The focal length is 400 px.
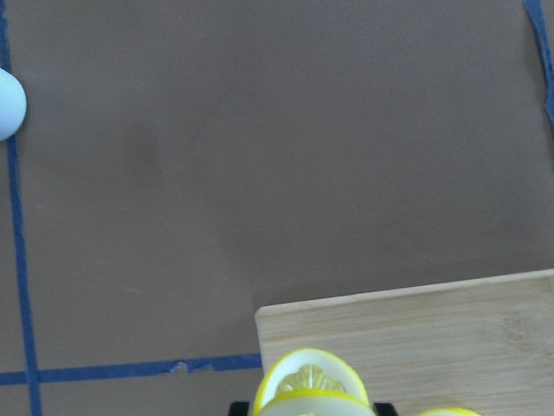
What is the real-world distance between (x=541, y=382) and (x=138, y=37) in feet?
1.183

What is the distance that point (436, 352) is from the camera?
0.812 feet

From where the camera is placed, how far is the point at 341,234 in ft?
0.903

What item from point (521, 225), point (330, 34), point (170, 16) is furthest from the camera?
point (170, 16)

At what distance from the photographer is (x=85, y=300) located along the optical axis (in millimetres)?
309

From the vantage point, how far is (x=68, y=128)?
1.037 ft

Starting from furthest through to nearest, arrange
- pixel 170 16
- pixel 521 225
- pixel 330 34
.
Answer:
pixel 170 16
pixel 330 34
pixel 521 225

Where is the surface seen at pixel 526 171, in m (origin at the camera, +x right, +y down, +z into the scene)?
(0.159, -0.023, 0.256)

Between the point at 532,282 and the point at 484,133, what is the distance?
98mm

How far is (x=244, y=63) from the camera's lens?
29.2 centimetres

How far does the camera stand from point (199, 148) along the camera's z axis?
11.66 inches

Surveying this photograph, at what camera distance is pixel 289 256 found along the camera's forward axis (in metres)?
0.281

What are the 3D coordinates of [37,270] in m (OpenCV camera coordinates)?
(-0.191, 0.051, 0.317)

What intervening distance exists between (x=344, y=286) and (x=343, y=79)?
0.470ft

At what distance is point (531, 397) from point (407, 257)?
10.7cm

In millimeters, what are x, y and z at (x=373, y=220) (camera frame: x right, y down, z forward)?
(65, 9, 272)

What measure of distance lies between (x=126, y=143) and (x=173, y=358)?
16.5 centimetres

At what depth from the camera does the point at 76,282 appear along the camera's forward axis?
31.1 cm

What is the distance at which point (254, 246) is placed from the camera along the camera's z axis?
28.6cm

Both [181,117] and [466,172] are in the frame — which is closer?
[466,172]

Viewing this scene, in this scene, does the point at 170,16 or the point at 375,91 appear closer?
the point at 375,91

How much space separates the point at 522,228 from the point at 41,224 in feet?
1.148

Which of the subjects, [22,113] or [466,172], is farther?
[22,113]
